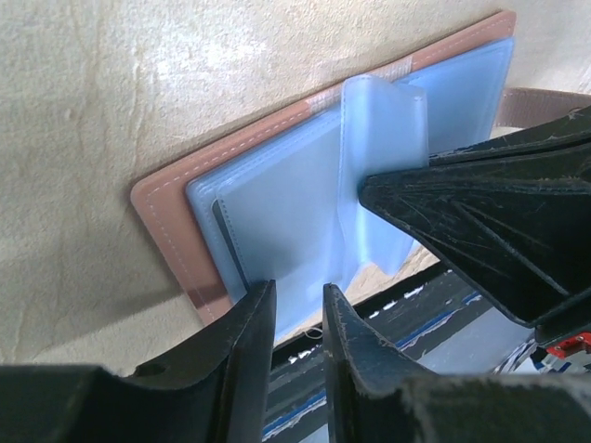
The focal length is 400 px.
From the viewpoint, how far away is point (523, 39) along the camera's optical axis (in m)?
0.174

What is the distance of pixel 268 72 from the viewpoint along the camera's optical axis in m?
0.113

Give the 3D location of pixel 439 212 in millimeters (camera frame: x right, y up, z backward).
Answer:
(51, 3, -138)

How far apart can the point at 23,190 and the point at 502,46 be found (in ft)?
0.560

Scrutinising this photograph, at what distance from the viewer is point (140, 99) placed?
98 millimetres

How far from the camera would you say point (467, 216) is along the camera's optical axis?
133 mm

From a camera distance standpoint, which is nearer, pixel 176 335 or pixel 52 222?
pixel 52 222

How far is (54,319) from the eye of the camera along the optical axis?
0.394 ft

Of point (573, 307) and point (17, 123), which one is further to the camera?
point (573, 307)

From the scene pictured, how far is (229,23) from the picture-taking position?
0.099m

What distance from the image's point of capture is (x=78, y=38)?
8.4cm

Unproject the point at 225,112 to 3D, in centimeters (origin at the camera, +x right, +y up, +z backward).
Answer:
(-1.9, 3.0, -11.3)

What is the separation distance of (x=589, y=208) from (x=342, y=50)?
0.289 ft

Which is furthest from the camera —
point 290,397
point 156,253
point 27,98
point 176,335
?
point 290,397

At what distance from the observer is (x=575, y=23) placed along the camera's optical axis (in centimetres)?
19.3

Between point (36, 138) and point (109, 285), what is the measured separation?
5.1 centimetres

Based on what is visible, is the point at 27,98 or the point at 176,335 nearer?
the point at 27,98

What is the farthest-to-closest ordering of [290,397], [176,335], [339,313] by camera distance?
[290,397]
[176,335]
[339,313]

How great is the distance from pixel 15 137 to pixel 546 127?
0.149 m

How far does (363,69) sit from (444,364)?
14.68 inches

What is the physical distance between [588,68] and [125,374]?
29.6 cm

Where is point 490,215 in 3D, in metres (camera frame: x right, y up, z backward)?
(0.065, 0.002, -0.129)

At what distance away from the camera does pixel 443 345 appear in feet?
1.229
